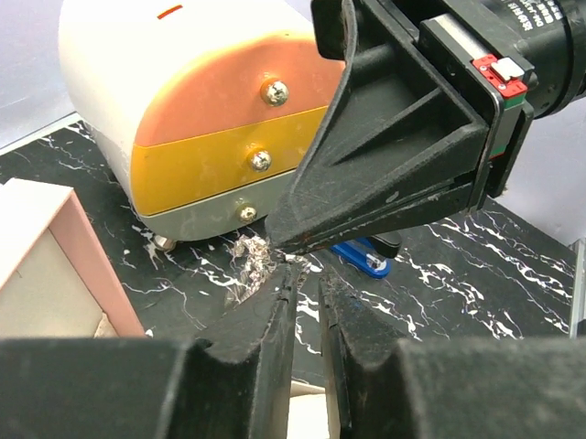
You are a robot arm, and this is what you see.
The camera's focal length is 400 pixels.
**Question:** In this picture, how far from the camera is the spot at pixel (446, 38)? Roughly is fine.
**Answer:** around 0.14 m

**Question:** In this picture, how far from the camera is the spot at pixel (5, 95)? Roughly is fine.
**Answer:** around 0.46 m

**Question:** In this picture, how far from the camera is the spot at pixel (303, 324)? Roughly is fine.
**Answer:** around 0.43 m

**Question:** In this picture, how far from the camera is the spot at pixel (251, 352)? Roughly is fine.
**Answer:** around 0.06 m

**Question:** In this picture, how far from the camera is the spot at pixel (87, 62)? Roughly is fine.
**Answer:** around 0.34 m

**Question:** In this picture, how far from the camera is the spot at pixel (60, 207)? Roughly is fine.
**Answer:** around 0.17 m

